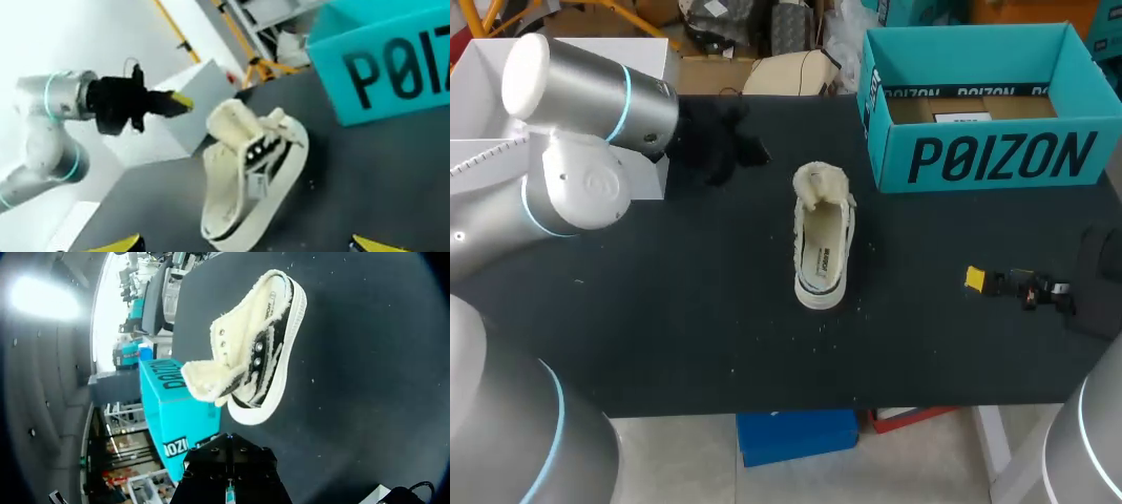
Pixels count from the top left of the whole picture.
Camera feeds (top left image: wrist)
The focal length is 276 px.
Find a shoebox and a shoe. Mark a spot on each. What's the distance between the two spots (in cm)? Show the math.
Shoebox: pixel (436, 52), depth: about 29.7 cm
Shoe: pixel (247, 169), depth: about 36.7 cm
Difference across the image: about 30.4 cm
Depth difference = 36.7 - 29.7 = 7.0 cm
Straight-line distance = sqrt(difference across the image^2 + depth difference^2) = sqrt(30.4^2 + 7.0^2) = 31.2 cm
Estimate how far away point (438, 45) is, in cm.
28.8
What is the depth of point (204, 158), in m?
0.413
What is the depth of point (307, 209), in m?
0.359
